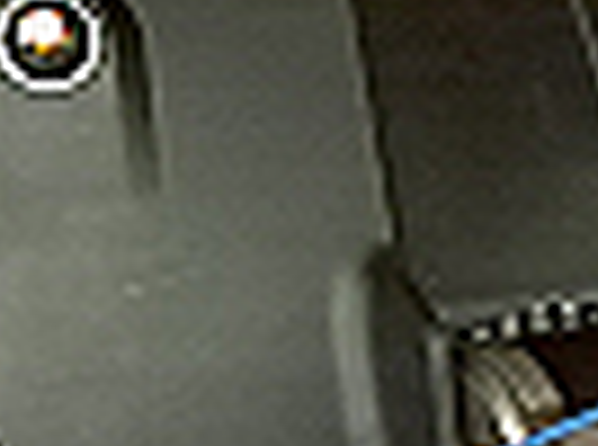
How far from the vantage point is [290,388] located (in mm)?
416

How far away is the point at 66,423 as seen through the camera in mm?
399

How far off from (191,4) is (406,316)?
8.27 inches

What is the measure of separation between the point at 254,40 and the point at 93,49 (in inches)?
3.48

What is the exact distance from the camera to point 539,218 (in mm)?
498

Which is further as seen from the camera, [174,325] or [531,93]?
[531,93]

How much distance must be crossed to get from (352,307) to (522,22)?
24.7cm

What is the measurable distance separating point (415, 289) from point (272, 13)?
0.18m

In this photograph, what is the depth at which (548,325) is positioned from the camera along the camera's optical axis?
18.23 inches

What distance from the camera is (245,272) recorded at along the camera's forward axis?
0.43 meters

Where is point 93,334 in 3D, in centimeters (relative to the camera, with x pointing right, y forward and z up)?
(-10.3, 41.0, -5.6)

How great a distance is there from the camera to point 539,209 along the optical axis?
500 millimetres

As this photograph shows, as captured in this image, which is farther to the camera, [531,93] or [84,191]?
[531,93]

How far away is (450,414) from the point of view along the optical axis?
1.262 feet

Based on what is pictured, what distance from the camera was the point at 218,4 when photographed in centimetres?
45.9

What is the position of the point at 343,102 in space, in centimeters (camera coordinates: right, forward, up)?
(2.5, 45.8, 6.8)

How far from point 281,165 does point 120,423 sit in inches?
6.21

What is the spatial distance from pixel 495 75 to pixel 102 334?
0.29 metres

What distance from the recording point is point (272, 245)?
17.01 inches

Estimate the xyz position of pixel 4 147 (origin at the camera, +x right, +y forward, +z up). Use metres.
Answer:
(-0.151, 0.419, 0.039)
